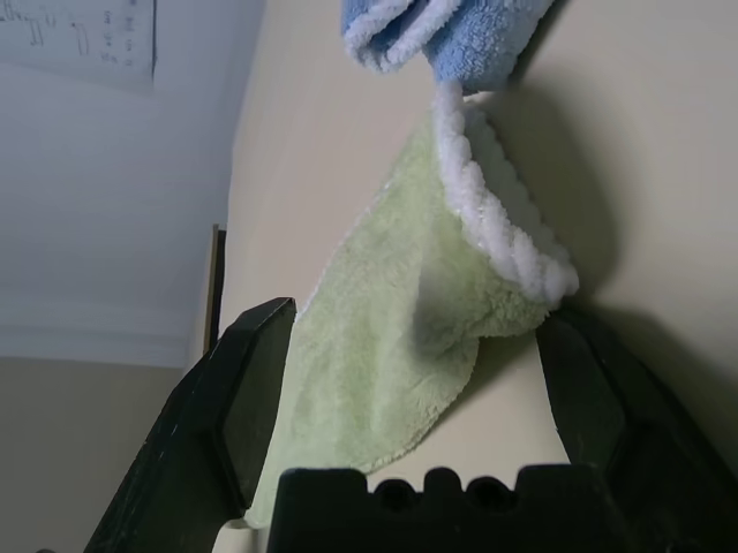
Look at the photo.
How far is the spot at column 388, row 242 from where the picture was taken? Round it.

19 cm.

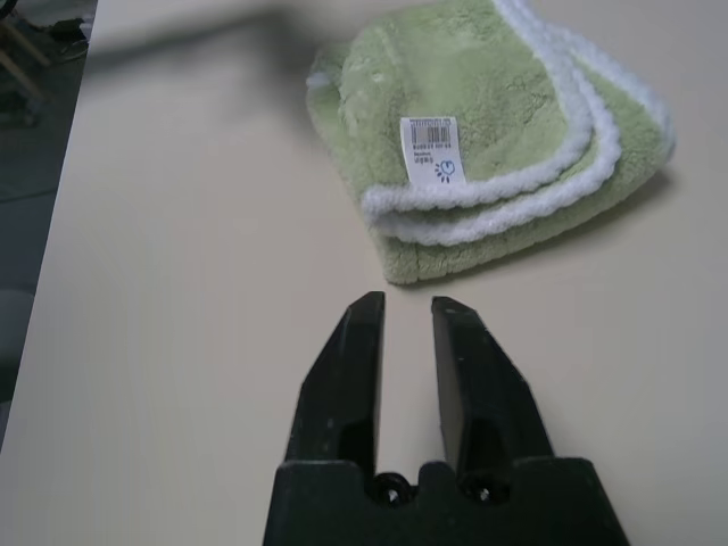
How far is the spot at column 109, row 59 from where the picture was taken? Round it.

34 cm.

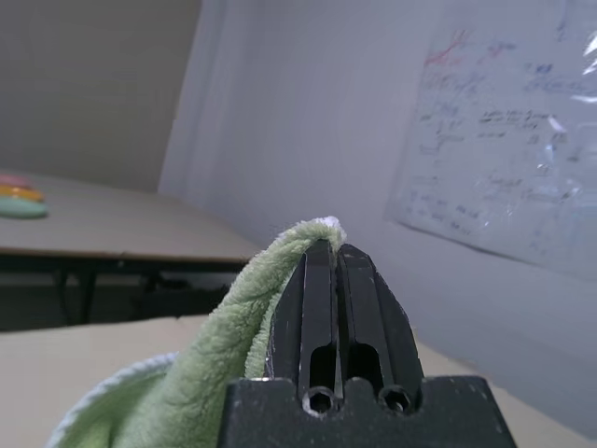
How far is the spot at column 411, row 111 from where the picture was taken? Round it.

138 cm.

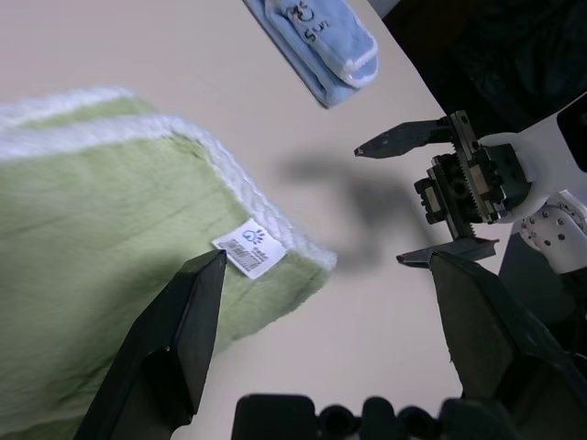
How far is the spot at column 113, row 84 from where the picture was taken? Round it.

22 cm.

